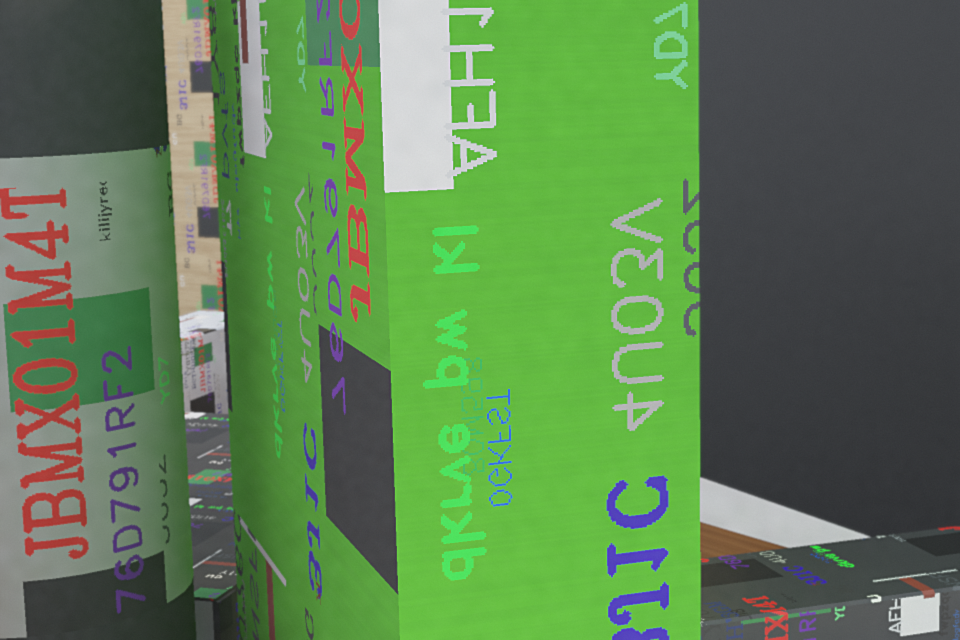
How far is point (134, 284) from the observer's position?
15.59 inches

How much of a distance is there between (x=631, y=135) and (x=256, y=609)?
0.19m

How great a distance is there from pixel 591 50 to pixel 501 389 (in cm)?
6.0

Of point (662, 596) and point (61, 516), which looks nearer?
point (662, 596)

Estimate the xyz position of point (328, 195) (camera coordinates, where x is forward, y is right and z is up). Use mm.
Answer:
(323, -29, 24)

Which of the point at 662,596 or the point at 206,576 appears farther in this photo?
the point at 206,576

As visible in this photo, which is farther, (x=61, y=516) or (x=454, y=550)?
(x=61, y=516)

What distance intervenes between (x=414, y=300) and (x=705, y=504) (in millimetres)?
371

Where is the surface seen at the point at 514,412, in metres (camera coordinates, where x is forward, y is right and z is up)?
(0.297, 0.006, -0.016)

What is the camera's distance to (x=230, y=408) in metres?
0.45

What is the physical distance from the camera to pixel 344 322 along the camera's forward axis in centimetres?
31.8

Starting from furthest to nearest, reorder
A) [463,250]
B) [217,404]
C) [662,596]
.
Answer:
1. [217,404]
2. [662,596]
3. [463,250]

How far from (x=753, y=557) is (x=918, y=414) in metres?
0.52

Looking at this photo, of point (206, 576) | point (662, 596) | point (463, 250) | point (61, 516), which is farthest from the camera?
point (206, 576)

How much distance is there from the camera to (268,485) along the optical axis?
0.41m

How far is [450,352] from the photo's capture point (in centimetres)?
29.2

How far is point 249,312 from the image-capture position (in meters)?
0.41

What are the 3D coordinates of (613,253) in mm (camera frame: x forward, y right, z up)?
(299, 23, 12)

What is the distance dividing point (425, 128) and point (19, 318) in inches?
5.44

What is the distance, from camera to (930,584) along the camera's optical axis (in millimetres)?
414

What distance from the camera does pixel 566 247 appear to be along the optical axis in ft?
0.97

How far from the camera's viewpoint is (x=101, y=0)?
38.2 cm

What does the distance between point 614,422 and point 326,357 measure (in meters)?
0.06
